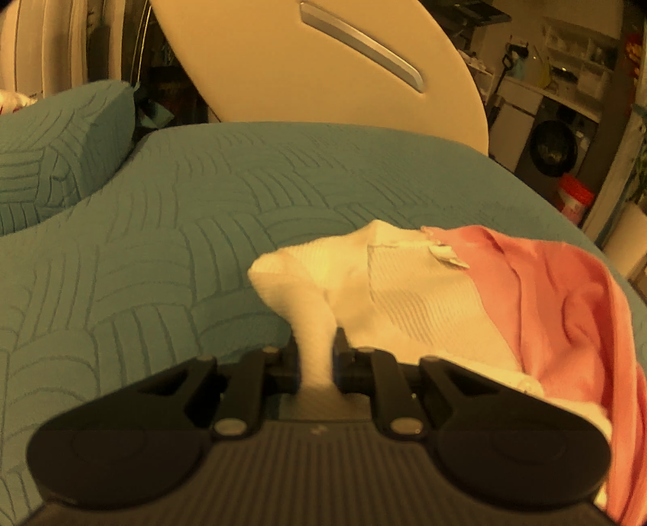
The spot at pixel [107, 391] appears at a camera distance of 0.111 meters.
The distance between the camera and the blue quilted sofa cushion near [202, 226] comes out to 0.224 meters.
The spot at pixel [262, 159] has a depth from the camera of 0.339 meters.
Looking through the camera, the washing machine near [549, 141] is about 1.563 meters away.
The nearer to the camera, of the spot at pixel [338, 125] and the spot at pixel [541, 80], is the spot at pixel [338, 125].
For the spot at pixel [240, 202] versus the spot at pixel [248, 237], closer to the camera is the spot at pixel [248, 237].
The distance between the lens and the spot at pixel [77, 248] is 0.184 meters.
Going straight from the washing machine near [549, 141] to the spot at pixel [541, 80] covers 0.765 meters.
